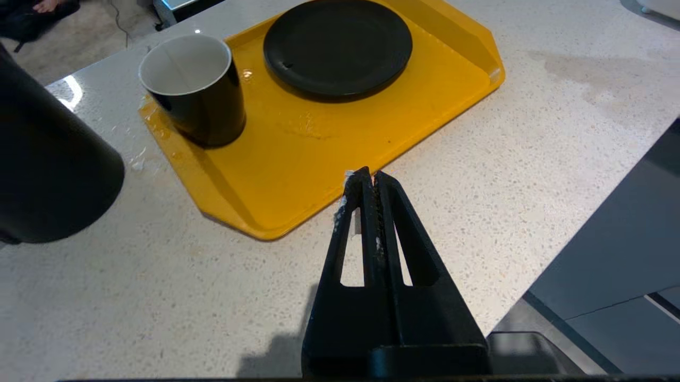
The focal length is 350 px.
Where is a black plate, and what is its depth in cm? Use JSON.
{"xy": [338, 43], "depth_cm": 48.0}
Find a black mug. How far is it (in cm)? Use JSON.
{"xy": [187, 68], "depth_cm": 37.7}
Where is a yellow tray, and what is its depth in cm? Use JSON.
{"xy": [261, 182], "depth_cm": 38.3}
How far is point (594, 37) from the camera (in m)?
0.498
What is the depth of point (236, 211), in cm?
34.4
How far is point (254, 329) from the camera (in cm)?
30.8
